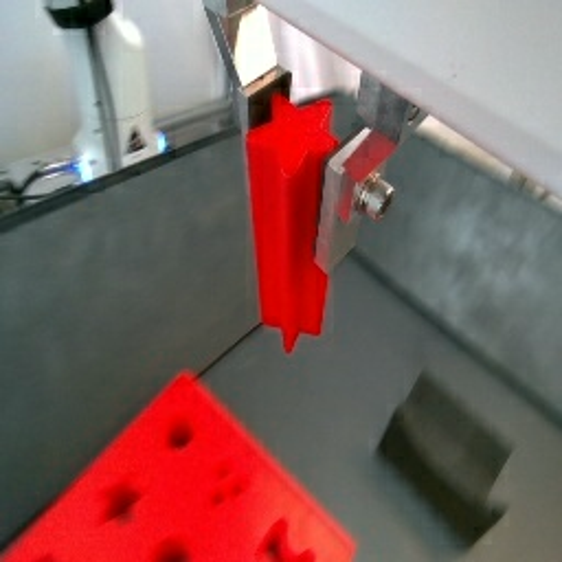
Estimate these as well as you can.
From the viewpoint of this photo, the fixture at (453, 451) is 43 cm away.
Between point (385, 178) and the board at (187, 488), the one that comes first in depth is the board at (187, 488).
The photo places point (383, 367) at a depth of 50 cm.
The straight-line distance between the fixture at (453, 451) and the board at (187, 488) is 33 cm.
Depth-wise, point (42, 422) exceeds point (288, 198) by 24 cm.
From the lens, point (433, 402) is about 45 cm away.
In the real scene, point (383, 367) and point (143, 119) are separated by 49 cm, point to point.
